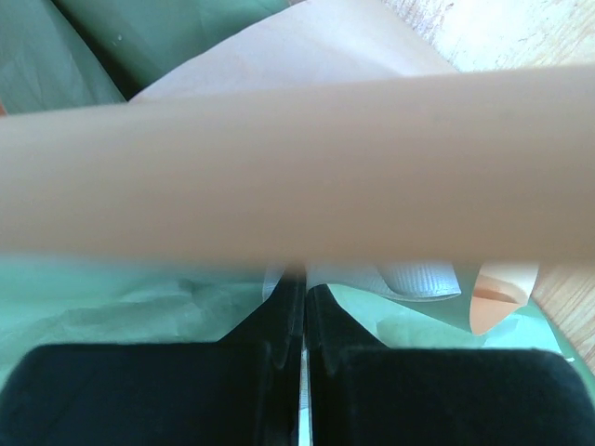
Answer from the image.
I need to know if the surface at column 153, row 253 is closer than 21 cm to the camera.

yes

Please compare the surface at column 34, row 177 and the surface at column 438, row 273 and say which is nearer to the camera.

the surface at column 34, row 177

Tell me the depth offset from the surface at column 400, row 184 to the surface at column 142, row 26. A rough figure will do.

-2 cm

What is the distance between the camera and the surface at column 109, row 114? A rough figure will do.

13 cm

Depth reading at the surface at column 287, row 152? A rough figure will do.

13 cm

